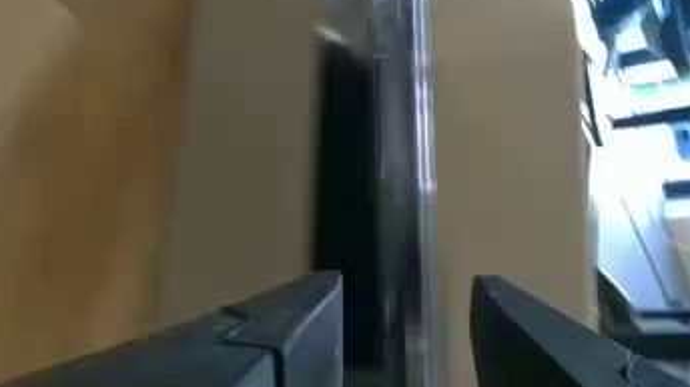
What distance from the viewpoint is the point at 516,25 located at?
0.229m

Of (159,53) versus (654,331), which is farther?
(654,331)

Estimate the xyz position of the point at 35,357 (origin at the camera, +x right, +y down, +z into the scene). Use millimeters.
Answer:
(-68, 36, 142)

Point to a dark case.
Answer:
(384, 187)

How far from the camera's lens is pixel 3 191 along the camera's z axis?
0.459ft

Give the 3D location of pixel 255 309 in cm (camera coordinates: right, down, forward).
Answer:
(-1.2, 1.6, 8.7)

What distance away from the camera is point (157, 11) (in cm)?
18.0

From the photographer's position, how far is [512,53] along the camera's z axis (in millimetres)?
230

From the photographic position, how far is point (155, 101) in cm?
17.6

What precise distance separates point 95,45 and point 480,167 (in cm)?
13.4

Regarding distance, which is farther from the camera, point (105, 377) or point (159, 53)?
point (159, 53)

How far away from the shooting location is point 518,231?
0.740ft

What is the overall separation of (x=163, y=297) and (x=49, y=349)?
1.27 inches

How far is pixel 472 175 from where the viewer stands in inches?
9.17

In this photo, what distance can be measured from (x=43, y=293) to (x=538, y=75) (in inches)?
6.74

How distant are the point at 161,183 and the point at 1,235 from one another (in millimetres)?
45

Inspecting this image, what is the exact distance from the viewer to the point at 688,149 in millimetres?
3339

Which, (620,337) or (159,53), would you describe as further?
(620,337)
